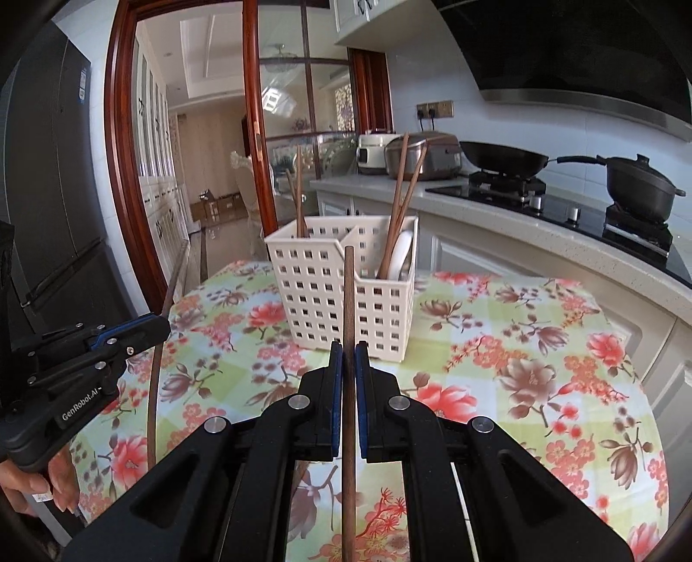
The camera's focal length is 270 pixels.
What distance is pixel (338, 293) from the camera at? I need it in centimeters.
Roughly 27.2 cm.
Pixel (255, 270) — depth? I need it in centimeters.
Its depth is about 56.8 cm.
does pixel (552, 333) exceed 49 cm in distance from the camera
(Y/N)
N
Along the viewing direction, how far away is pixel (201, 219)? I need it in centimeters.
Roughly 463.3 cm.
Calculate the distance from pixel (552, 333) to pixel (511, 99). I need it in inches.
I'd say 37.4 in.
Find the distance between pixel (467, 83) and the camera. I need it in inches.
About 35.0 in from the camera.
